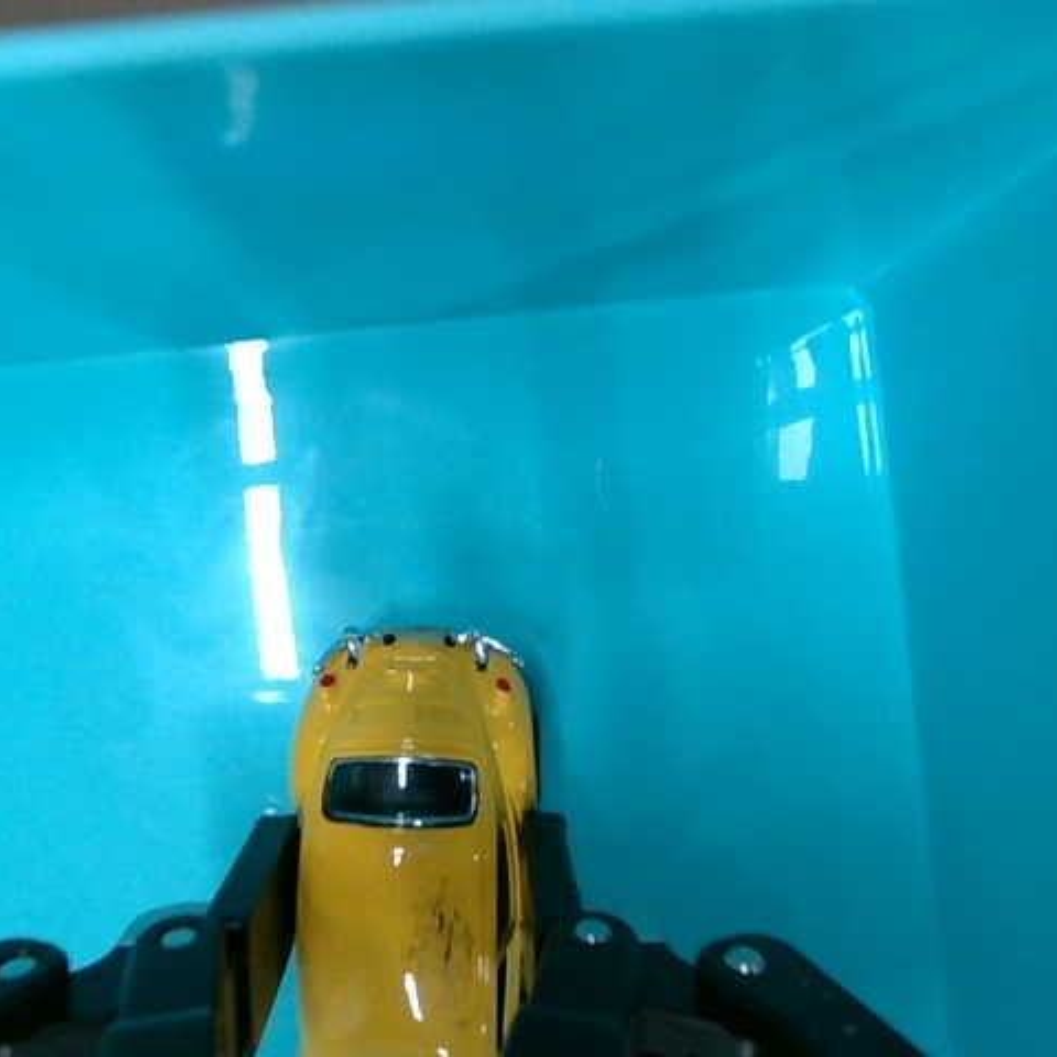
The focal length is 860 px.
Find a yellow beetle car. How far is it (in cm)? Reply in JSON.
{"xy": [412, 749], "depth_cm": 14.2}
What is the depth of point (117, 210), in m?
0.128
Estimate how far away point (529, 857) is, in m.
0.142
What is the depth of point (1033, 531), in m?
0.158
